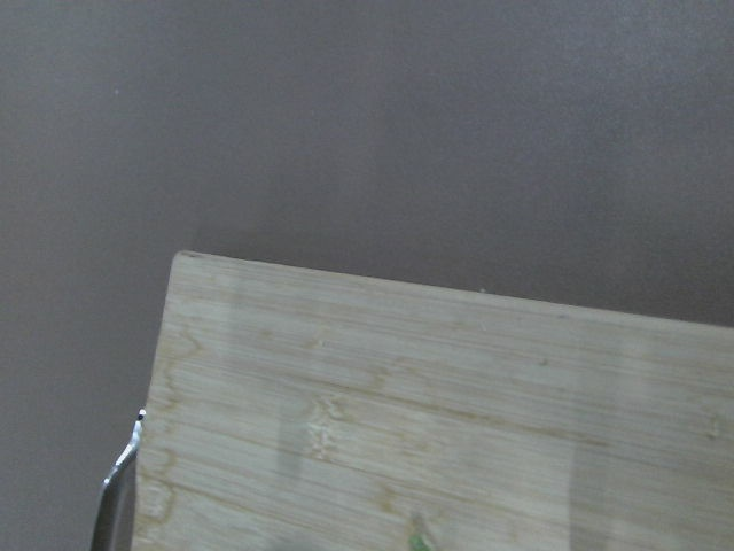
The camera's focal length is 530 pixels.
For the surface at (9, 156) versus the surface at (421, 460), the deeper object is the surface at (9, 156).
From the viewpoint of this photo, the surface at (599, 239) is 7.1 inches away.
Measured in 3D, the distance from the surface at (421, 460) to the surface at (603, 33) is 6.3 inches.
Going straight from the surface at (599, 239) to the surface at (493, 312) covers 1.8 inches.
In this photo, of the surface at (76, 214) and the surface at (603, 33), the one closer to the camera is the surface at (603, 33).
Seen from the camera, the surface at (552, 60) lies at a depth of 7.5 inches.
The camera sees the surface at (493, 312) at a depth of 6.7 inches.
